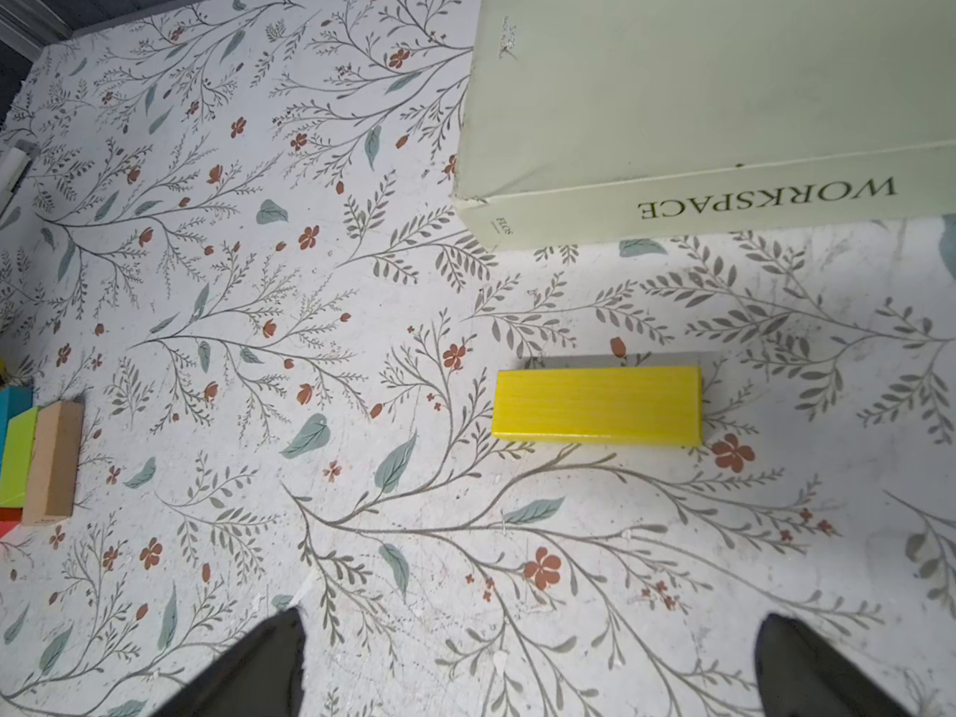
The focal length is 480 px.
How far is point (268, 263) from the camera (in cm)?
32.1
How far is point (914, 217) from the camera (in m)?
0.19
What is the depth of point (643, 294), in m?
0.23
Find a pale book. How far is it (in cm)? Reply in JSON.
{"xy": [762, 57], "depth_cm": 19.2}
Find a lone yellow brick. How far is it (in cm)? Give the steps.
Pixel: (598, 404)
Edge pixels: (493, 406), (701, 406)
Size in the image = 701 - 493 = 208 px
True size: about 8.9 cm
Distance = focal length * true size / size in the image = 480 * 8.9 / 208 = 20.5 cm
